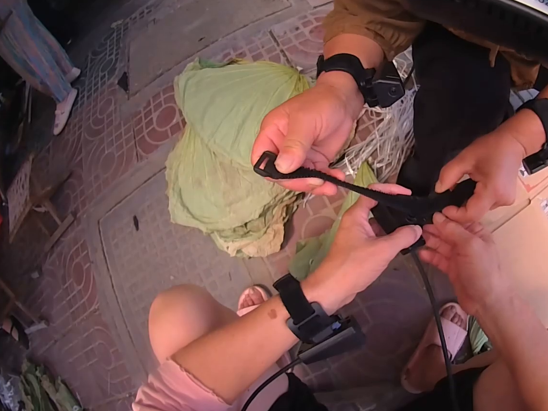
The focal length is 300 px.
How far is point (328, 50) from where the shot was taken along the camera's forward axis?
33.9 cm

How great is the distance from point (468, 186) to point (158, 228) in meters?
0.903

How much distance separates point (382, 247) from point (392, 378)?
0.560 metres

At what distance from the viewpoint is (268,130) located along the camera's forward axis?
264 millimetres

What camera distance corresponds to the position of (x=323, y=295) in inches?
9.91

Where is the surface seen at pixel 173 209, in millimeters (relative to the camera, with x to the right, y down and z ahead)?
(-301, 12, 845)

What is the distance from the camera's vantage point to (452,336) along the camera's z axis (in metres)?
0.537

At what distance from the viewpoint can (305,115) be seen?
25.4 cm

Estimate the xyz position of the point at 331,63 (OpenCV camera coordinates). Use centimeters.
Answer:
(5.4, -15.6, 29.6)

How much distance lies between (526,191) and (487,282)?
1.029ft

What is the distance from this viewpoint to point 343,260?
257 millimetres

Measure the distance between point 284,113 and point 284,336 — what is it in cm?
20.2

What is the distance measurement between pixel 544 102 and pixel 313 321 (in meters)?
0.339

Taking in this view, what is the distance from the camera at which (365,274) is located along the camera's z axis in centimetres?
25.0

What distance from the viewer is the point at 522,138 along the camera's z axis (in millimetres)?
225

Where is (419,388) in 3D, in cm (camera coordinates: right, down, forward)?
(30.7, 44.2, 54.1)

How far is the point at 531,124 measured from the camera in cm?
21.7
